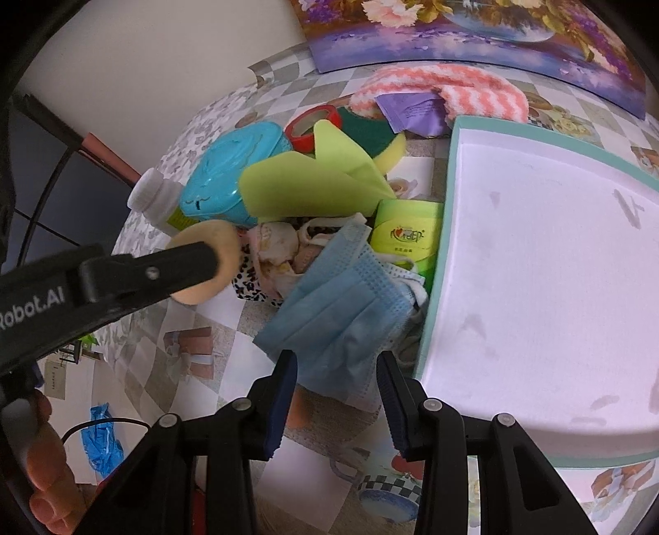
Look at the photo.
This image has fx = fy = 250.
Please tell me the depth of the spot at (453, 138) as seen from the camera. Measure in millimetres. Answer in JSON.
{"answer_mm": 146}
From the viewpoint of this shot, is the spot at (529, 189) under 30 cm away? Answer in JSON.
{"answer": true}
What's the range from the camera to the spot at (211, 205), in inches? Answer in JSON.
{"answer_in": 5.5}
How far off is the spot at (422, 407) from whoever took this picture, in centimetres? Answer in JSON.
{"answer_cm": 7.3}
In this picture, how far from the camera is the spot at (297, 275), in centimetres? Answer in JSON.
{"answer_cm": 14.2}
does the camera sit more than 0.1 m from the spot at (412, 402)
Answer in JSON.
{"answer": false}
